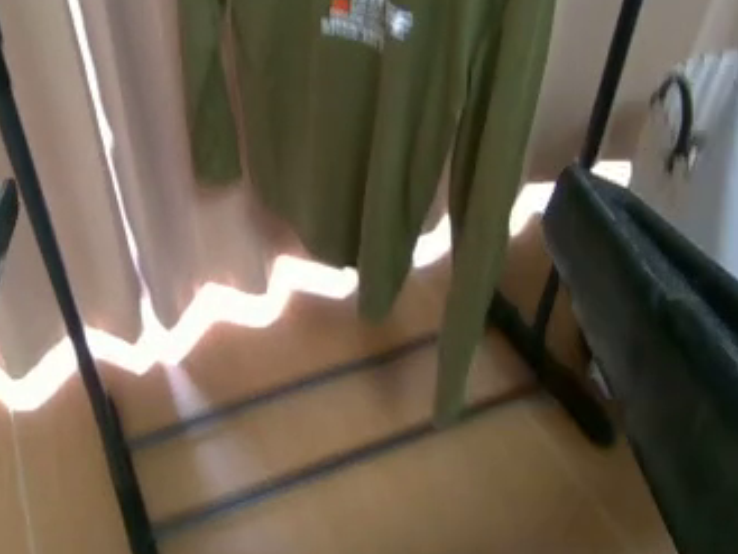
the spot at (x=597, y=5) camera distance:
115.9 centimeters
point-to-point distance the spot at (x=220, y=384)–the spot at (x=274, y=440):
12.5 centimeters
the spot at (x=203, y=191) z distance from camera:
103.3 centimeters
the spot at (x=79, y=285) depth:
106.8 centimeters
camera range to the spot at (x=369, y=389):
120.9 centimeters
